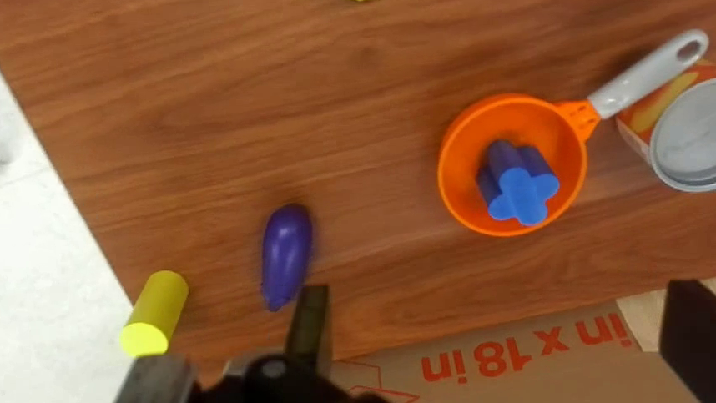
Q: Compare the depth of the yellow cylinder located at (156,309) and the peach can located at (712,133). Which is farther?
A: yellow cylinder
Q: Taking depth into account, what's the distance between the spot at pixel (47,348) and the spot at pixel (622,233)? Use centimeters. Just the number.
A: 148.4
Q: Could you estimate how far the purple eggplant located at (287,253) is from the camera? Use centimeters. Just the number.
A: 41.4
Q: Quick one: depth of the pot located at (459,165)? Use centimeters. Just the number.
A: 40.7
Q: Depth of the spot at pixel (501,167) from the viewer? Use centimeters. Just the number.
A: 37.8
Q: how far apart the purple eggplant located at (287,253) and the pot located at (459,165)
Use centimeters. Just the number.
A: 12.9
